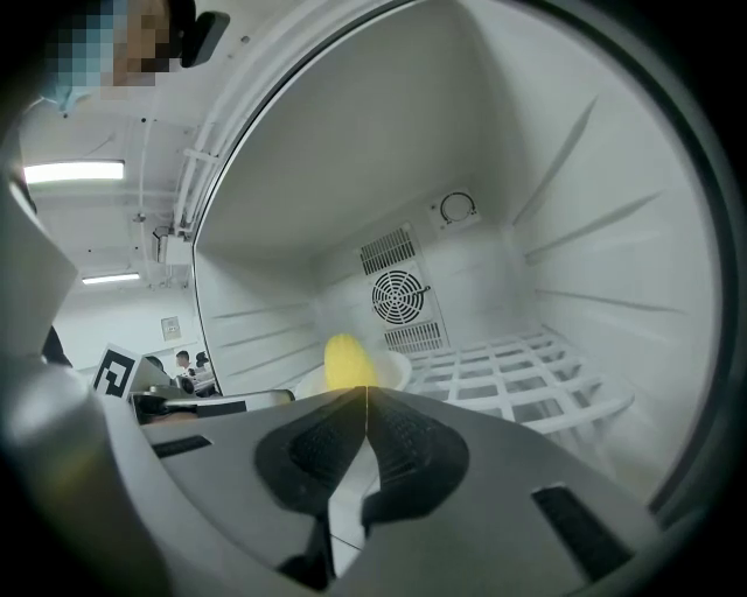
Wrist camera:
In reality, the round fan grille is 81 mm wide.
